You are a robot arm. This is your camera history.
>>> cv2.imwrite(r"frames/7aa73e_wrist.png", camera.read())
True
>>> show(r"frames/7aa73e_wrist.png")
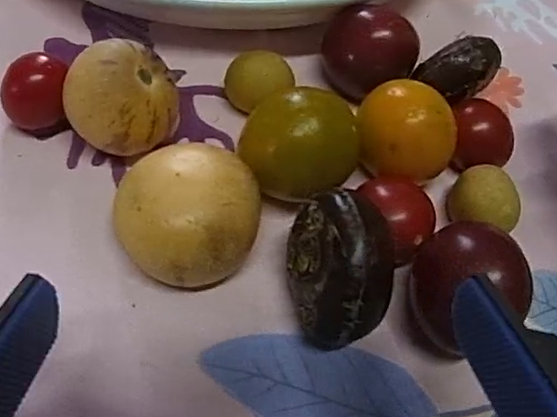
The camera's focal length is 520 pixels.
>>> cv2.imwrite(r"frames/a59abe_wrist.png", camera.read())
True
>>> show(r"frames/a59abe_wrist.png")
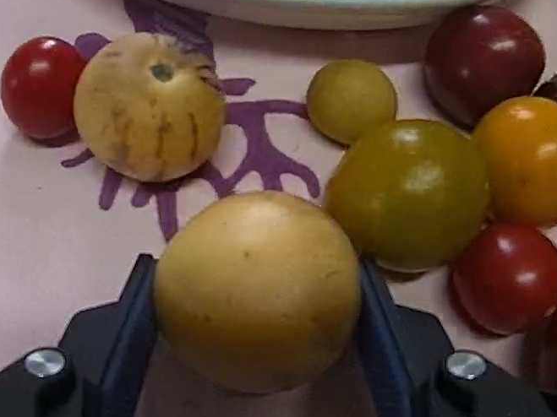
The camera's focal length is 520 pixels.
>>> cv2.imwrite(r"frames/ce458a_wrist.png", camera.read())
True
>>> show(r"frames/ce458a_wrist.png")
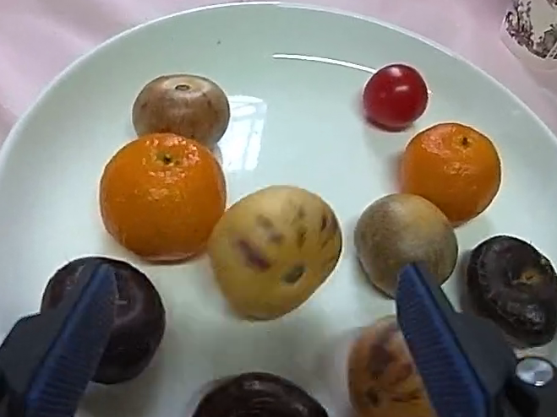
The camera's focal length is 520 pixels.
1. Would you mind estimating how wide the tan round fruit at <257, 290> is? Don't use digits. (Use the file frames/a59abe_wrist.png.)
Four centimetres.
